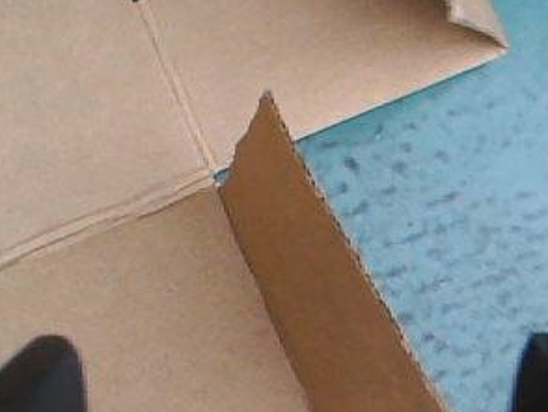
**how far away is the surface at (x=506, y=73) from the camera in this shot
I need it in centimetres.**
roughly 30.0 centimetres

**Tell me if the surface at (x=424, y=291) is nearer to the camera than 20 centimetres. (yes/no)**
no

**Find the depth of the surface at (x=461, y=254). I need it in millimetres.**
roughly 295 millimetres

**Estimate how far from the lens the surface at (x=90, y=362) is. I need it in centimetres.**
roughly 27.9 centimetres

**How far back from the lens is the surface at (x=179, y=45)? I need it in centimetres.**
roughly 28.8 centimetres

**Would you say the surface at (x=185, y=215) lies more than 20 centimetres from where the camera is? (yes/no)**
yes

